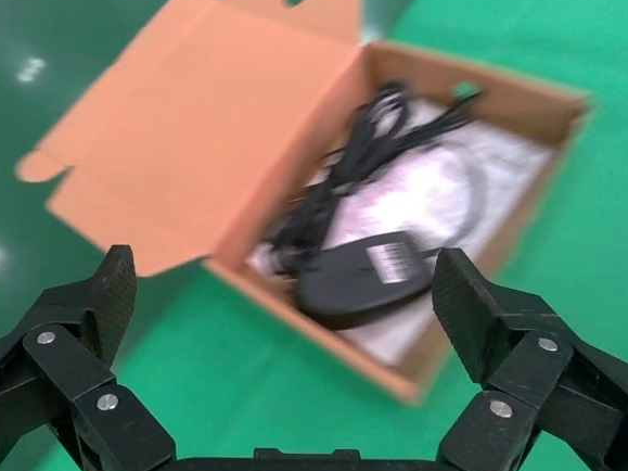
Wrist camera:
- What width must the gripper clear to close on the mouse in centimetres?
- Looks like 5.3 cm.
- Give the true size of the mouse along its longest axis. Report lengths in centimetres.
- About 9.9 cm.
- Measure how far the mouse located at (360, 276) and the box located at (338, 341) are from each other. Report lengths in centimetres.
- Approximately 5.0 cm.
